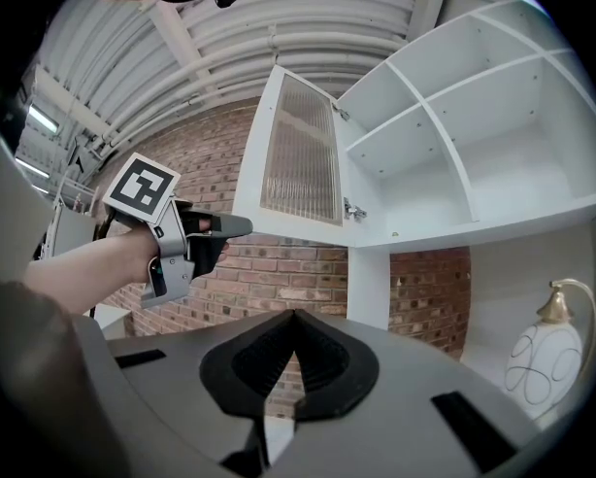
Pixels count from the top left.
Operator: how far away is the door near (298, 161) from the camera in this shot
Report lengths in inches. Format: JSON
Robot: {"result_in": 13.0}
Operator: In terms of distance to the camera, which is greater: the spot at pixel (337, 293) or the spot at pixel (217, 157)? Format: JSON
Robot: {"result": "spot at pixel (217, 157)"}
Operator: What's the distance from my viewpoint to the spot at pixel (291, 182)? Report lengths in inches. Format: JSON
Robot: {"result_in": 12.2}
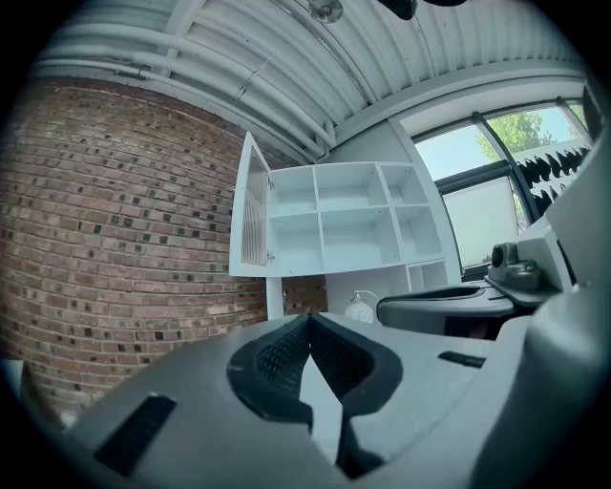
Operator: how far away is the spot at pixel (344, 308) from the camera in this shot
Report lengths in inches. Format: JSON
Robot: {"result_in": 50.6}
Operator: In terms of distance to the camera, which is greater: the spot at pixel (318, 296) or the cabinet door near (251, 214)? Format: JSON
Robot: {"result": "spot at pixel (318, 296)"}
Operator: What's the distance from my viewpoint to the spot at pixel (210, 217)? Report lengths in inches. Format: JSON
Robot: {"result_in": 30.1}
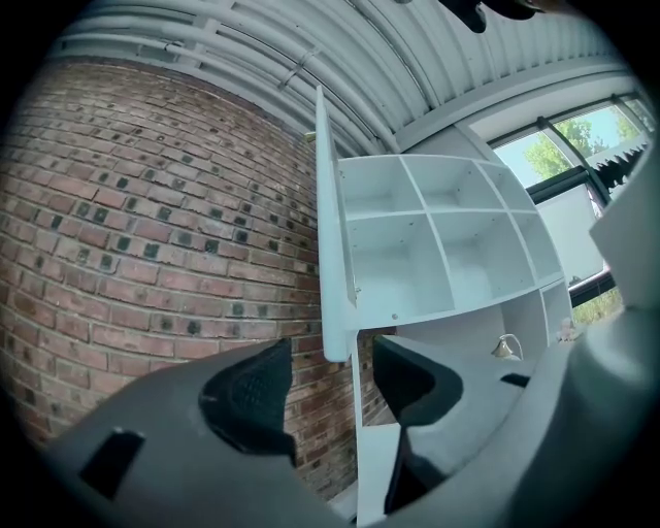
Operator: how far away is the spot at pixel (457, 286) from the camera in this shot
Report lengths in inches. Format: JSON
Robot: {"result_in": 23.1}
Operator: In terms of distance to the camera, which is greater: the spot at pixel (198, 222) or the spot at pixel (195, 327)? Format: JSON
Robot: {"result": "spot at pixel (198, 222)"}
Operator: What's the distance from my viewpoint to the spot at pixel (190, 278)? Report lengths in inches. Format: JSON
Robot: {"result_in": 13.3}
